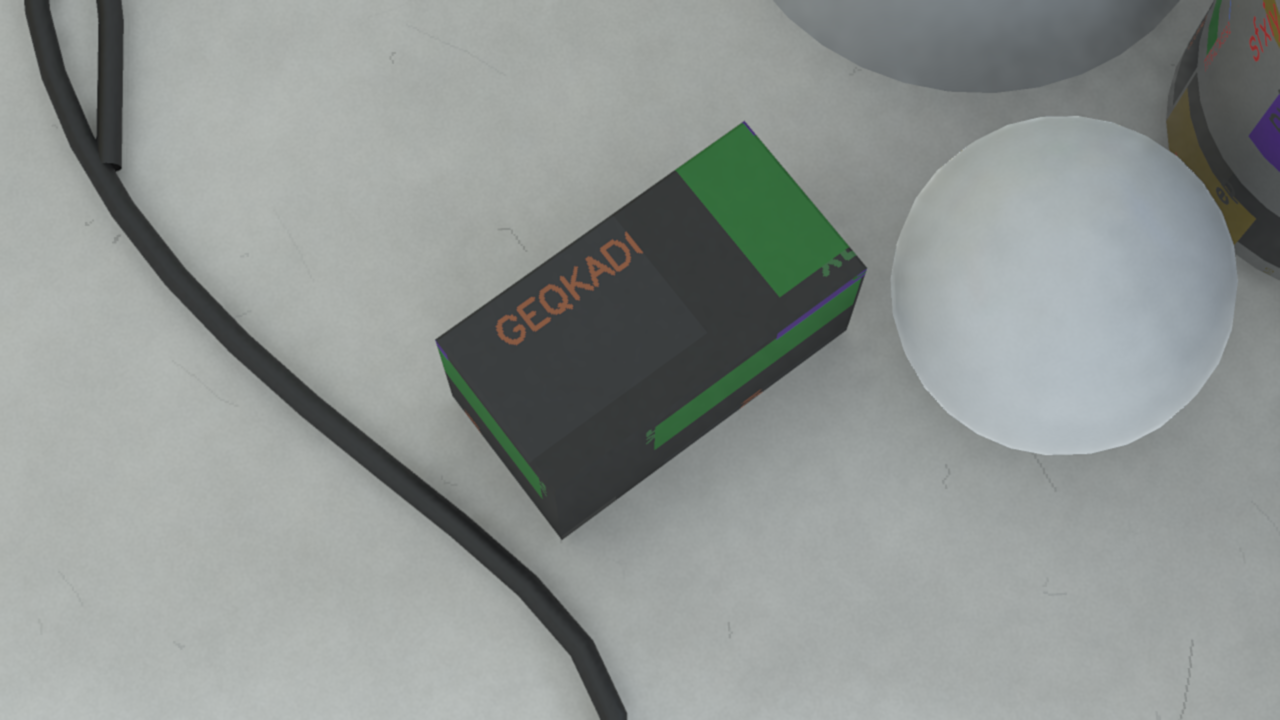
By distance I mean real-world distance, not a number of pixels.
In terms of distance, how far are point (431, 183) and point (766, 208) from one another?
84mm

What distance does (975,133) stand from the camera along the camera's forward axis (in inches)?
17.83

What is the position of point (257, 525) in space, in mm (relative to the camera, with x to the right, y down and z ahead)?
(-79, 34, 427)

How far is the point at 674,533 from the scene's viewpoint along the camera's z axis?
427 millimetres

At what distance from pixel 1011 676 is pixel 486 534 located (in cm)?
11.0

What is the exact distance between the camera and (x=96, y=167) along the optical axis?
444mm

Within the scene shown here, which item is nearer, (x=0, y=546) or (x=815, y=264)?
(x=815, y=264)

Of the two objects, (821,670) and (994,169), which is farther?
(821,670)

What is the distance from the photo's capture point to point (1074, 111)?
0.454m

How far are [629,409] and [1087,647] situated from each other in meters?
0.109

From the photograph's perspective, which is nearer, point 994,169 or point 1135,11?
point 994,169

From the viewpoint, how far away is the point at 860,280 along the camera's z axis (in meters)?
0.406

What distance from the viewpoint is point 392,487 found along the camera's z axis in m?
0.425

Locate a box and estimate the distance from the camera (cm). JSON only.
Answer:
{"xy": [652, 328], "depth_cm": 39.6}

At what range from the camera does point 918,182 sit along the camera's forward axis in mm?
449

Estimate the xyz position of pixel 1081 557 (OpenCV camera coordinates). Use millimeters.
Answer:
(91, 41, 426)

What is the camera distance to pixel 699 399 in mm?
399

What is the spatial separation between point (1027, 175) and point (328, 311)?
0.497 feet
